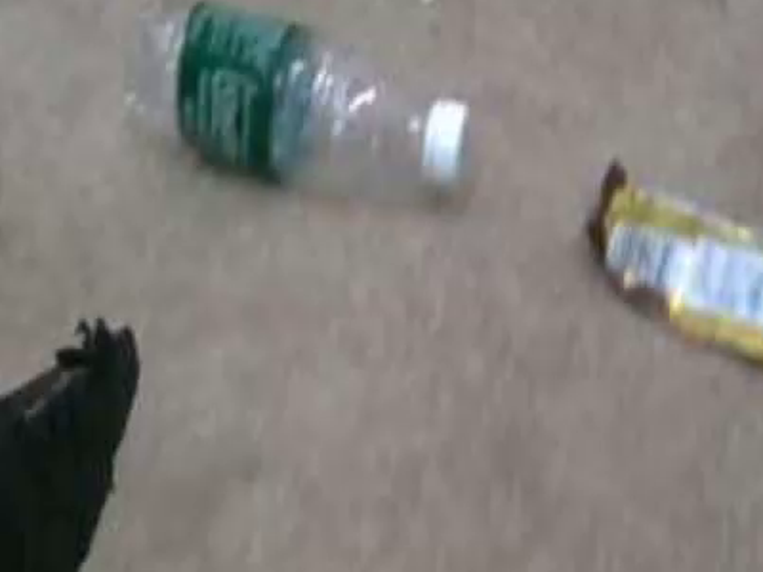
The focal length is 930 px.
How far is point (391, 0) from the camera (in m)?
0.624
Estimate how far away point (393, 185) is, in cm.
48.3
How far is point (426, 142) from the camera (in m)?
0.470
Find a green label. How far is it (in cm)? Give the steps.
Position in the image: (247, 84)
Edges: (177, 78), (308, 104)
Apparent size = √((308 - 177)² + (104 - 78)²) = 134 px
Real size ≈ 6.6 cm
Depth = focal length · real size / apparent size = 930 · 6.6 / 134 = 45.8 cm
